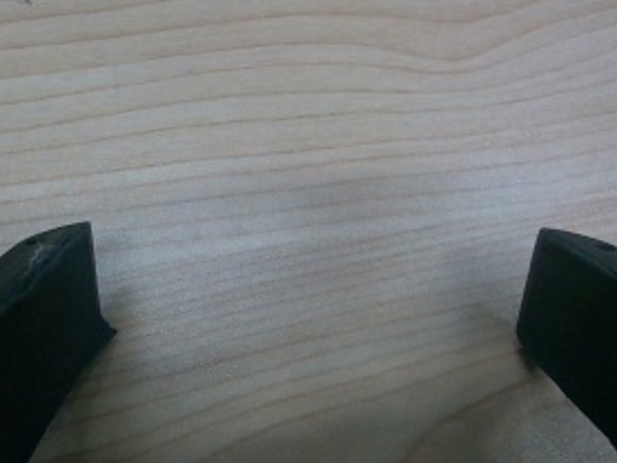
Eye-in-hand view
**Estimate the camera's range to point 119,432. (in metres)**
0.087 metres

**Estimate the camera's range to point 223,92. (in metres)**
0.124 metres

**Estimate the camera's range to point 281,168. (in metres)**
0.116 metres

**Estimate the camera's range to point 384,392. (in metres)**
0.095 metres

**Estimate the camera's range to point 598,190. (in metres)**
0.120 metres

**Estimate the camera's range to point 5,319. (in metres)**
0.060 metres

